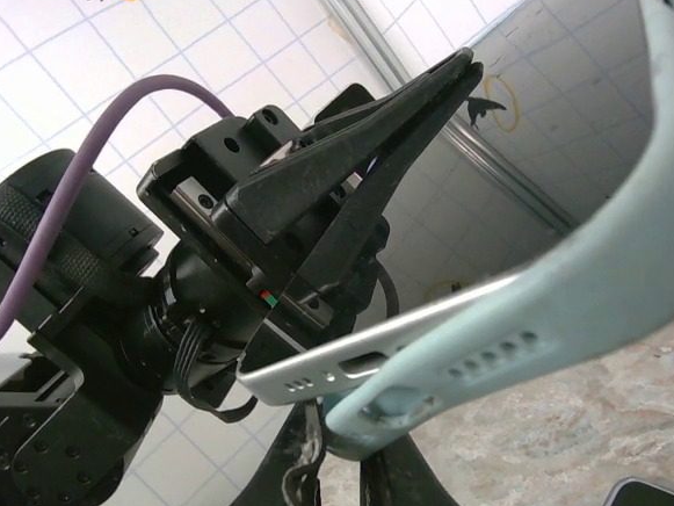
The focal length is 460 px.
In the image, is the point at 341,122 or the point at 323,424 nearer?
the point at 323,424

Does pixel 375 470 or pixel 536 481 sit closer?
pixel 375 470

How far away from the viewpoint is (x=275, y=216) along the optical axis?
13.8cm

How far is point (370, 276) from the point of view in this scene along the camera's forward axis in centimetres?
14.9

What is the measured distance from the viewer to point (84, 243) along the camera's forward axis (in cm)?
18.6

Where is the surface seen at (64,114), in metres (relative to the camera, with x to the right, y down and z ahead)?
(-0.357, -0.182, 0.586)

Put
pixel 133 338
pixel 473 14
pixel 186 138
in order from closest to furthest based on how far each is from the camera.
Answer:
pixel 133 338, pixel 473 14, pixel 186 138

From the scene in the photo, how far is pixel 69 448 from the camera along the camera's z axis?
19.4cm

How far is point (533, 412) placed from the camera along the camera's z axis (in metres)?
0.404

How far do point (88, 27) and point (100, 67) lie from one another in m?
0.055

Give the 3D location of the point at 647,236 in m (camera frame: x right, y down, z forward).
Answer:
(0.025, -0.001, 0.036)

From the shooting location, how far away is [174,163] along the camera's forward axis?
153mm

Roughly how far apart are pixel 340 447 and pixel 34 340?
174 mm

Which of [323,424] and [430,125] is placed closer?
[323,424]

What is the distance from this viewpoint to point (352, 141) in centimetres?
13.1

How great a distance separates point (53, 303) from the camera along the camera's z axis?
0.188 meters

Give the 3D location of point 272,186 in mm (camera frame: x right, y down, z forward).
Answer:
(-19, -20, 136)

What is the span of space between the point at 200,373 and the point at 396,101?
13.7 cm

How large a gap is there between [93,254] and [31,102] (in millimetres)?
521

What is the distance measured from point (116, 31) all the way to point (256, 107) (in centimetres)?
20.9

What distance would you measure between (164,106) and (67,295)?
510 mm

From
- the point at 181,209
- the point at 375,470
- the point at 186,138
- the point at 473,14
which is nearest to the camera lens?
the point at 375,470

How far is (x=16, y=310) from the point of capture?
0.570ft
